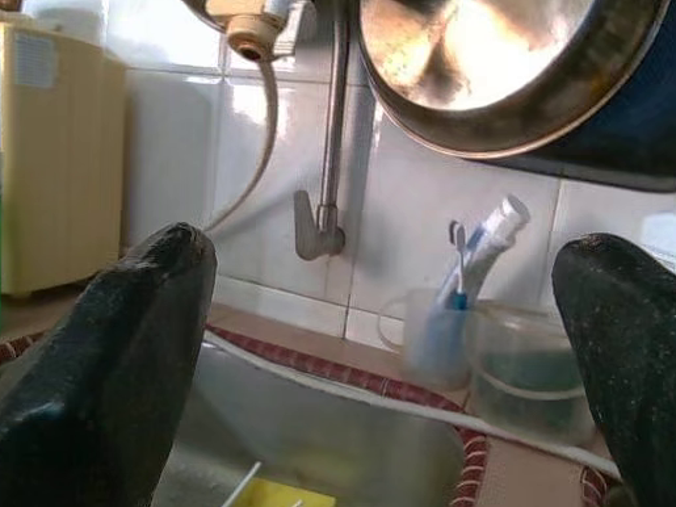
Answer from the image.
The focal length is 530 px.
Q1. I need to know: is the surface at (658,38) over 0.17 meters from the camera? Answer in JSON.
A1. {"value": true}

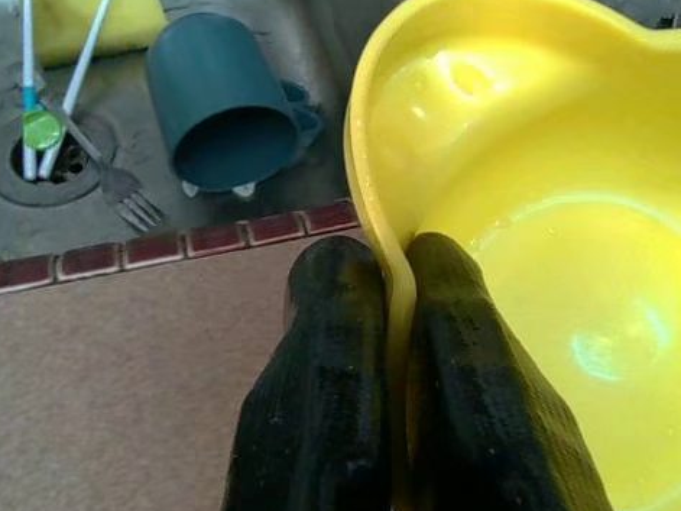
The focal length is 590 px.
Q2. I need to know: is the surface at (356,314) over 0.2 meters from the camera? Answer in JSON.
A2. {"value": false}

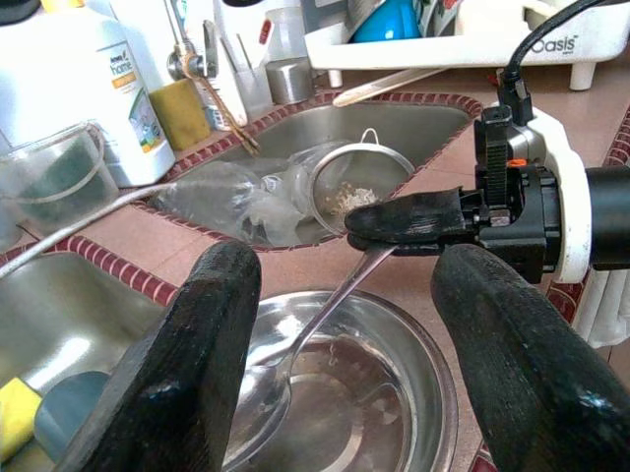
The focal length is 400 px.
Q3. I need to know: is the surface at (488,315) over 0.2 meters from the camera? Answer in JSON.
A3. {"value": false}

